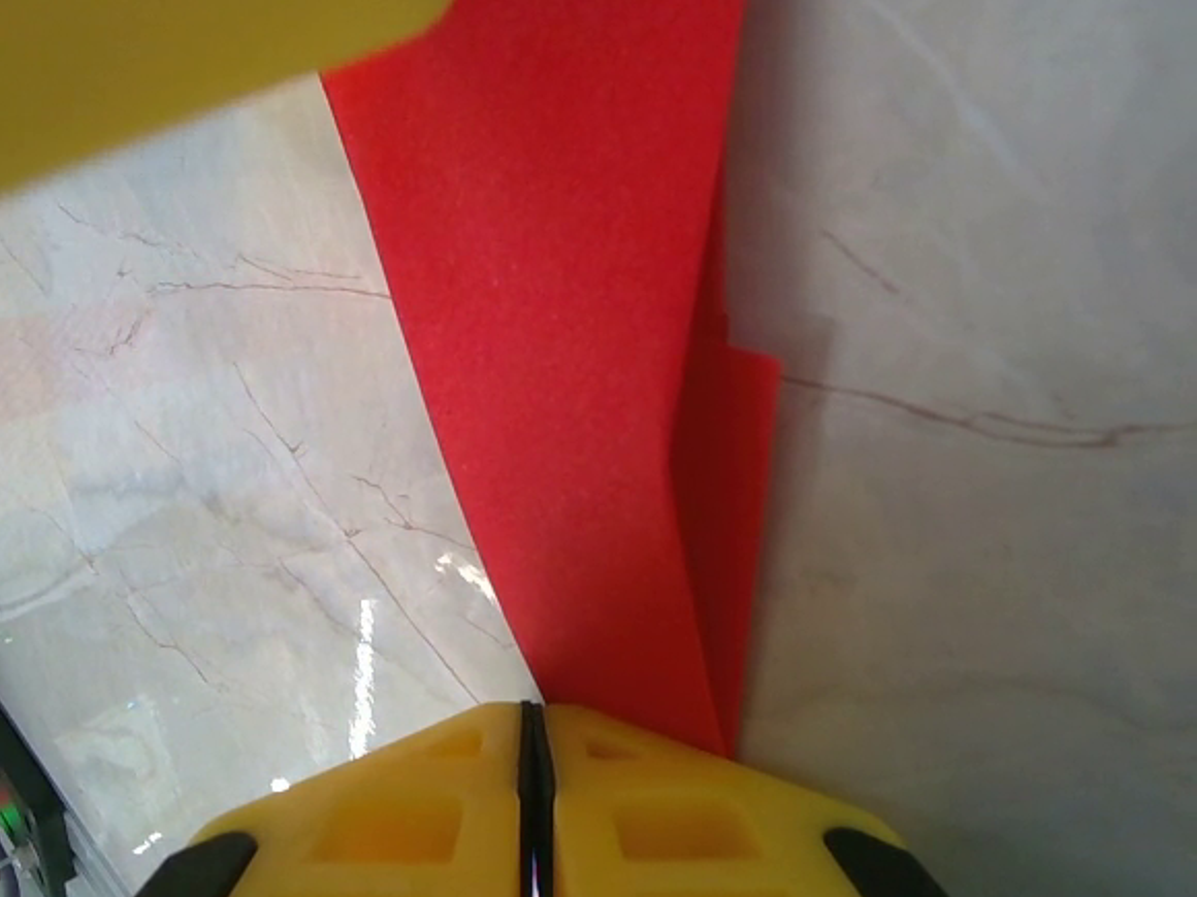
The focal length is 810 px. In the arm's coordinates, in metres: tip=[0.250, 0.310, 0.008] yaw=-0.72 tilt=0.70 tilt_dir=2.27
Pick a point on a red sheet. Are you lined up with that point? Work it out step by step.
Red sheet: at (533, 147)
Going straight down, the gripper lands at: (552, 735)
Offset right in the picture ~ 0.003 m
Offset up in the picture ~ 0.064 m
Picture right, in the arm's axes = (cos(yaw), sin(yaw)) = (cos(-0.72), sin(-0.72)) = (0.752, -0.659)
Picture up, in the arm's axes = (-sin(yaw), cos(yaw)) = (0.659, 0.752)
Move = offset right * picture right + offset up * picture up = 0.003 * (0.752, -0.659) + 0.064 * (0.659, 0.752) = (0.044, 0.046) m
Goal = tip + move = (0.250, 0.310) + (0.044, 0.046) = (0.294, 0.356) m
Distance to move = sqrt(0.044**2 + 0.046**2) = 0.064 m
Lined up (within 0.02 m)? 0.064 >= 0.02, so no
